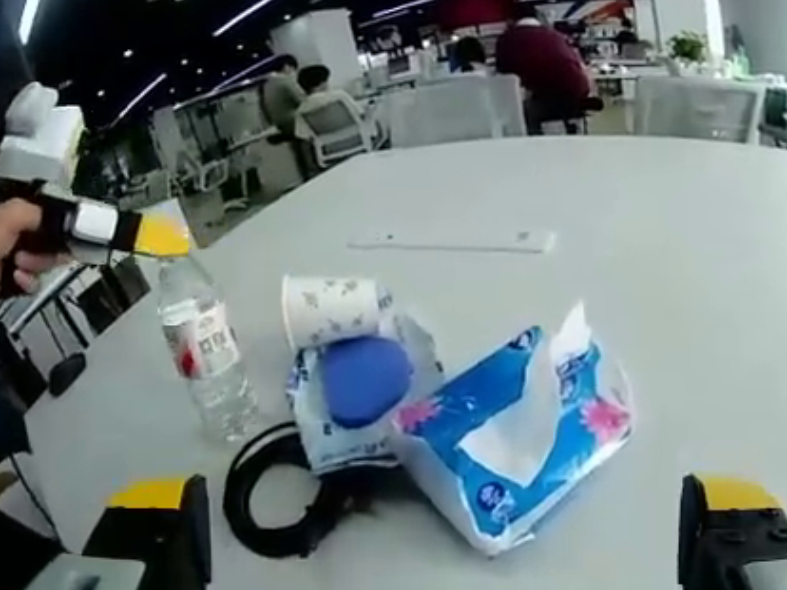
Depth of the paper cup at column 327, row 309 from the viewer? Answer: 0.347 m
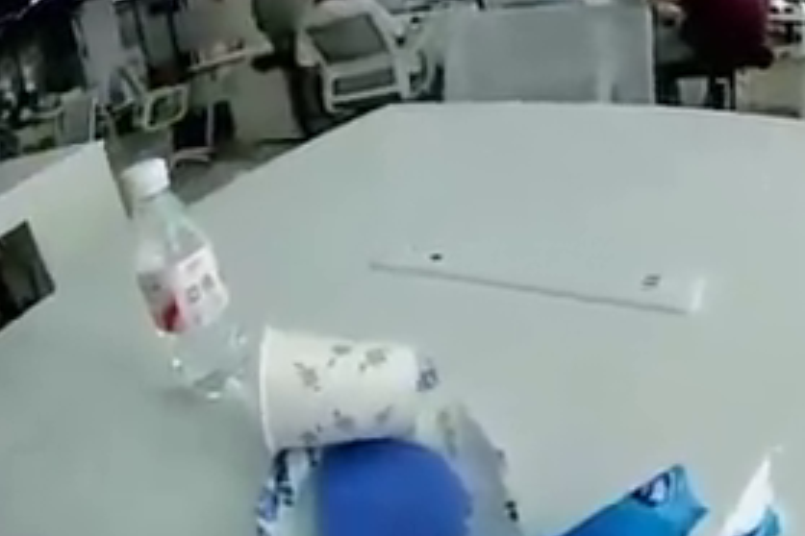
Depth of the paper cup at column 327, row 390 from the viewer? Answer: 0.314 m
